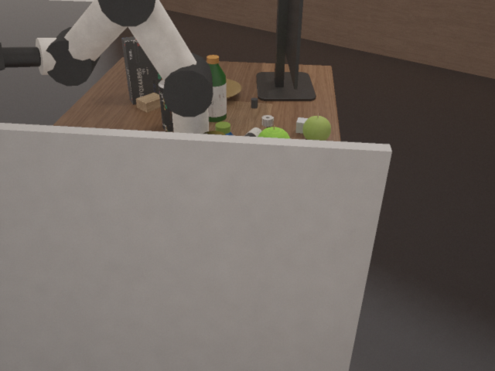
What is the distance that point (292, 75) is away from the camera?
1.176 m

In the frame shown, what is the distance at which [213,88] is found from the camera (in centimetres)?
118.5

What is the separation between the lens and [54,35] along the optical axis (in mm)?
4368

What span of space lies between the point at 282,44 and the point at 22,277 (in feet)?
2.991

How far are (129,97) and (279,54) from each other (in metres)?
0.447

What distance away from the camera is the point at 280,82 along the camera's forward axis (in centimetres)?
141.0

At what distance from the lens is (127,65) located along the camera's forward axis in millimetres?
1274

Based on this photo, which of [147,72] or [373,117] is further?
[373,117]

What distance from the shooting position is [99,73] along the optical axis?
3.542 meters

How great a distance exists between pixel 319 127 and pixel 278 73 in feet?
1.174

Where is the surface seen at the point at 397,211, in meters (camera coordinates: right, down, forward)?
(0.667, 0.115, 2.101)

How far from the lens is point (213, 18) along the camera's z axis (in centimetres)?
488.0

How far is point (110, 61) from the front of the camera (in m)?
3.763

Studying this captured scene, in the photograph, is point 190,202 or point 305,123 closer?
point 190,202

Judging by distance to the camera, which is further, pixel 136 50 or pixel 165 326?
pixel 136 50

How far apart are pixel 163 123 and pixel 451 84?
2.828m

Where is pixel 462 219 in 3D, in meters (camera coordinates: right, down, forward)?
(0.932, 0.149, 2.052)
